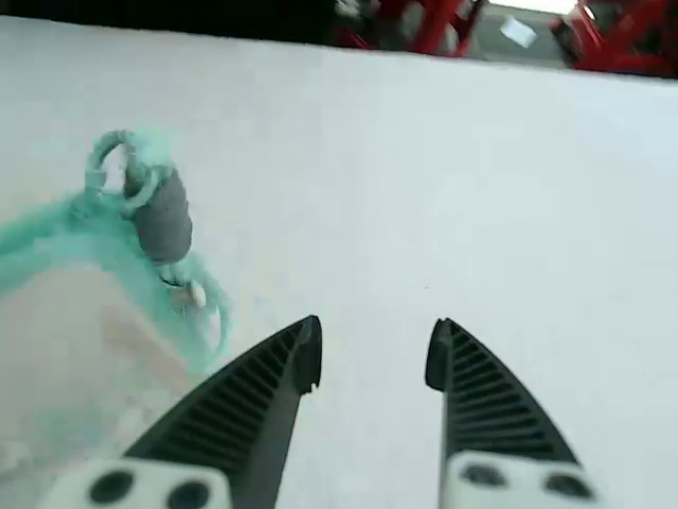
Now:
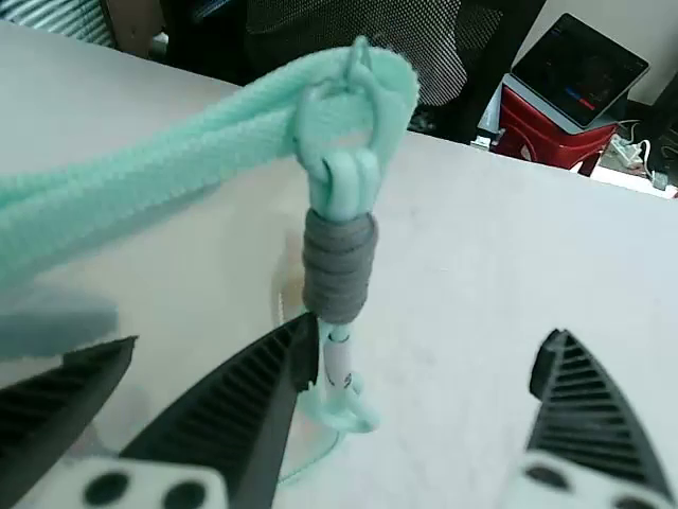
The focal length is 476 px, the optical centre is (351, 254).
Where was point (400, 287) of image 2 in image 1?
[252, 209]
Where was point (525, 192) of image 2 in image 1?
[364, 71]
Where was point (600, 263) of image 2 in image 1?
[435, 134]
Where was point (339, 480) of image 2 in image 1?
hidden
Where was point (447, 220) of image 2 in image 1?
[288, 124]
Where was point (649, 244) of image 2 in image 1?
[482, 100]
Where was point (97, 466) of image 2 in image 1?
on the gripper
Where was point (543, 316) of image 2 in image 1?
[385, 202]
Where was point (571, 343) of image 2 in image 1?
on the gripper
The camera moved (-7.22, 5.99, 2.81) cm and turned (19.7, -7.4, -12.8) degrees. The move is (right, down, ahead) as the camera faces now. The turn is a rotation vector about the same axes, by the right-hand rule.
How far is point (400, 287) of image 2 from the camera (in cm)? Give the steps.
Same point in image 1: (252, 209)
Lens distortion: small
With the camera's turn undone = (252, 209) rotated by (-19.7, 7.4, 12.8) degrees = (307, 359)
Shift in x = 307 - 400 = -93 px
Pixels from centre = 307 - 351 = -44 px
Depth = (focal length × move right - pixels from centre × move ahead) / shift = (476 × (-7.22) - (-44) × 2.81) / (-93) = (-3436.72 - (-123.64)) / (-93) = -3313.08 / (-93) = 35.6 cm
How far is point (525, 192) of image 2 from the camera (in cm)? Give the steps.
Same point in image 1: (364, 71)
Lens distortion: small
With the camera's turn undone = (364, 71) rotated by (-19.7, 7.4, 12.8) degrees = (444, 254)
Shift in x = 444 - 525 = -81 px
Pixels from centre = 444 - 351 = 93 px
Depth = (focal length × move right - pixels from centre × move ahead) / shift = (476 × (-7.22) - 93 × 2.81) / (-81) = (-3436.72 - 261.33) / (-81) = -3698.05 / (-81) = 45.7 cm
